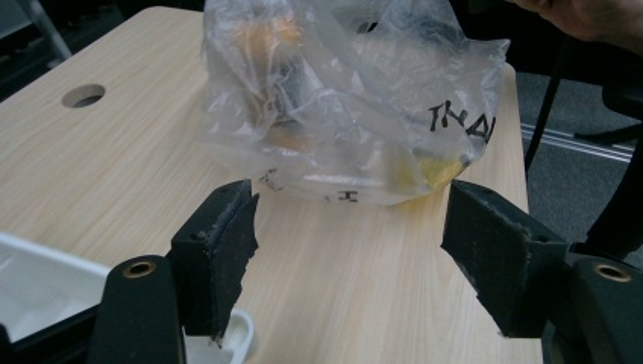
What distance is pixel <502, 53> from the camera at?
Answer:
0.284m
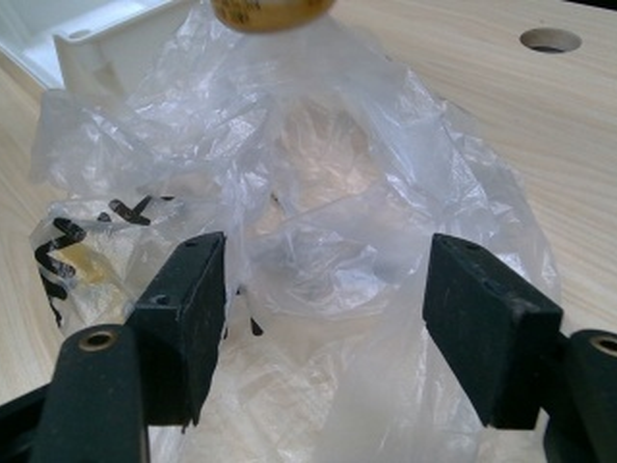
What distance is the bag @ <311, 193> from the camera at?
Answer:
0.263m
